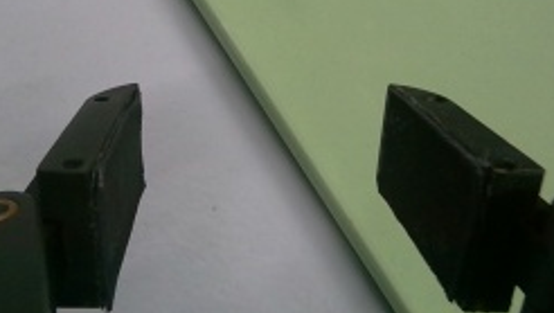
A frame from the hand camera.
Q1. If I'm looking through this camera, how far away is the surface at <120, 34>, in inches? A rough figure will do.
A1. 7 in.

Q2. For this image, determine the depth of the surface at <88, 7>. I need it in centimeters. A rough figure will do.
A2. 17 cm.

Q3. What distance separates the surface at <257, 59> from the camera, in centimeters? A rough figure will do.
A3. 19 cm.

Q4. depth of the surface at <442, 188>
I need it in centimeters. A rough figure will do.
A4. 9 cm.

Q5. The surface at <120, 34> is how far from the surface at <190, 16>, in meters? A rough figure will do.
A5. 0.03 m.

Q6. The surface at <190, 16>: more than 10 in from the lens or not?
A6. No.

